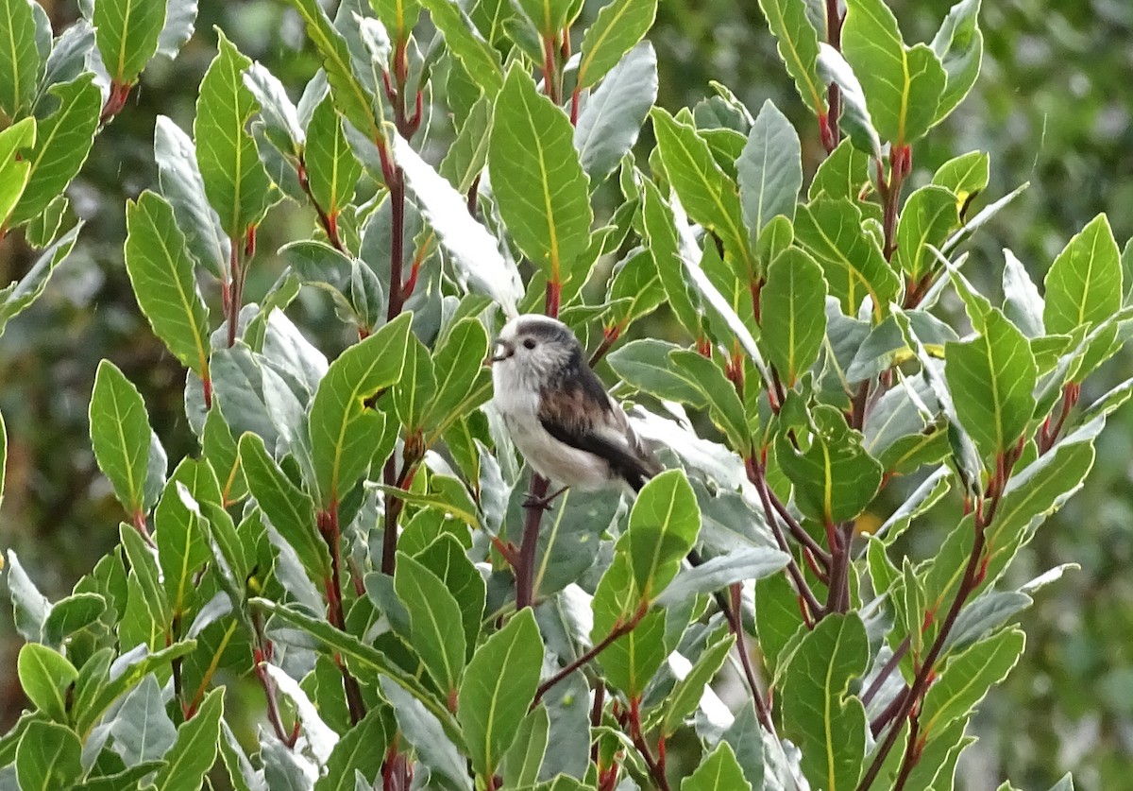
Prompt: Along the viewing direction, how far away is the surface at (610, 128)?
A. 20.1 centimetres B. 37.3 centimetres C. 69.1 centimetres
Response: C.

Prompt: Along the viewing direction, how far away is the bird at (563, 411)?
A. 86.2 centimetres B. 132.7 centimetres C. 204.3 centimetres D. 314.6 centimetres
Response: A.

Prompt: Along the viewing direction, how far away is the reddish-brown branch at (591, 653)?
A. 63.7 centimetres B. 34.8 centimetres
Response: A.

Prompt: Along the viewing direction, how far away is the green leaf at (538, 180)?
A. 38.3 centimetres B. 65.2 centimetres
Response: B.

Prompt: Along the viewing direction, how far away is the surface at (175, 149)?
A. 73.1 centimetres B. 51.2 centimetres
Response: A.

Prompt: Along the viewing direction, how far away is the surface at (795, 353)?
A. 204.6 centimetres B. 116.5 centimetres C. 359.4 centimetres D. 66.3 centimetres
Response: D.

